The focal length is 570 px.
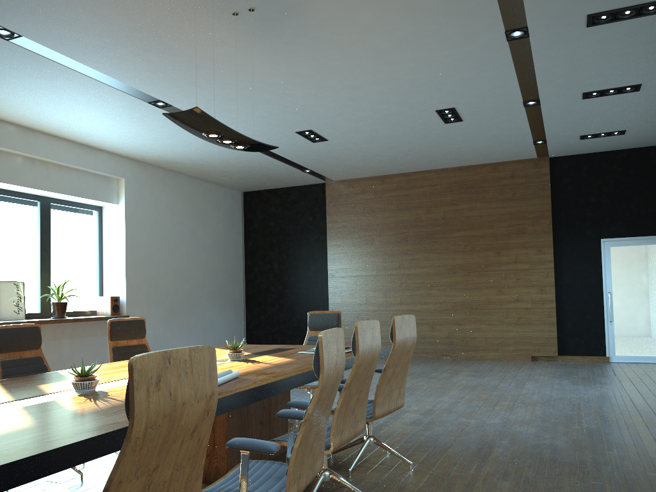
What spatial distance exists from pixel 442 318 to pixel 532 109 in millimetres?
4590

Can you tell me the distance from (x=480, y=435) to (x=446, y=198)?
6.70 m

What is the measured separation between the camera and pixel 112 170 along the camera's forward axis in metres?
9.29

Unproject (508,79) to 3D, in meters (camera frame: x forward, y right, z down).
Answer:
(6.54, 2.08, -2.22)

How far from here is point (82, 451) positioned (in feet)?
6.46

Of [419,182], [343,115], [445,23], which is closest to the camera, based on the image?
[445,23]

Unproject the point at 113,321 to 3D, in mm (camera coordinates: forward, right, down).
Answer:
(5270, -1990, 461)

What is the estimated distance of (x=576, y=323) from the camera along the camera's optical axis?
1014 cm

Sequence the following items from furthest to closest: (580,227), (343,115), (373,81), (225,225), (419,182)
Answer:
(225,225) > (419,182) > (580,227) > (343,115) > (373,81)

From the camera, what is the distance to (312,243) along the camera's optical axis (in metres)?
12.2

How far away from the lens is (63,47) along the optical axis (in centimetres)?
540

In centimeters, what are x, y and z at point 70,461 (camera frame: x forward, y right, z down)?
(192, -87, 64)

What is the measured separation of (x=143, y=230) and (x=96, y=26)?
17.2ft

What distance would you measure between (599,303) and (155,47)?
8336 mm

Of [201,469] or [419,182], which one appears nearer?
[201,469]

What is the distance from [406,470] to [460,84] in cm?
455

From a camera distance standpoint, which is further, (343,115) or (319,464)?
(343,115)

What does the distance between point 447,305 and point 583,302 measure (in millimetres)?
2406

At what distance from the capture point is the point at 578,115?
795 cm

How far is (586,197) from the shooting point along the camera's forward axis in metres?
10.1

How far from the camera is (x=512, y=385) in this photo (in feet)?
25.4

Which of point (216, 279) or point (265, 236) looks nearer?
point (216, 279)

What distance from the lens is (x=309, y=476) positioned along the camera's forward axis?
8.63 feet
